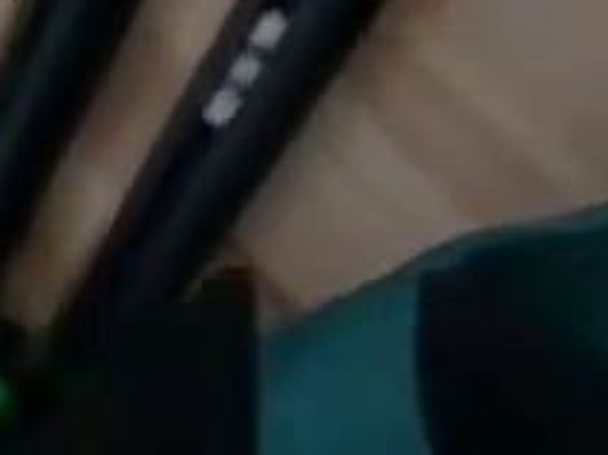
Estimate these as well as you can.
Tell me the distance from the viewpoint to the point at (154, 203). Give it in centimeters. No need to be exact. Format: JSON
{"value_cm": 22}
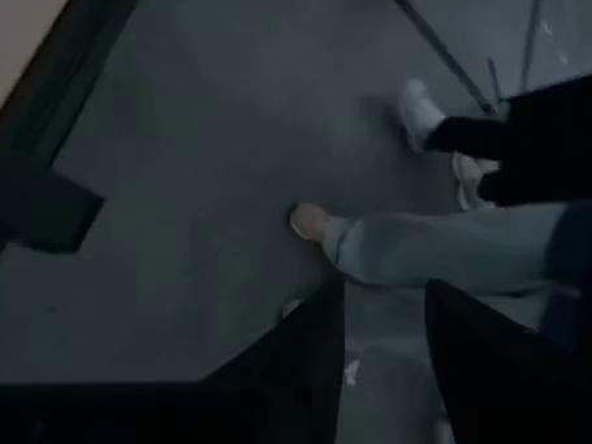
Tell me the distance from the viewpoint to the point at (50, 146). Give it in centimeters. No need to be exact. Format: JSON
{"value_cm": 19}
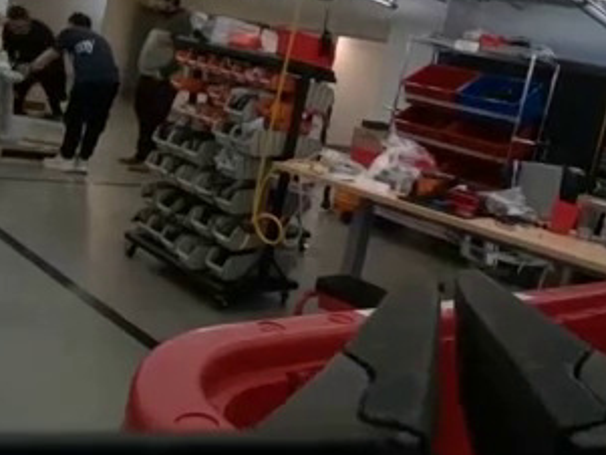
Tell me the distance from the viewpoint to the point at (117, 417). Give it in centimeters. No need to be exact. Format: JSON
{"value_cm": 211}
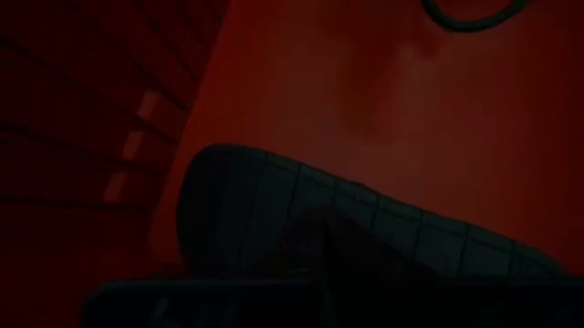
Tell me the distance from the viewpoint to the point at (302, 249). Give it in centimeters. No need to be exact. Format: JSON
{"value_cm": 7}
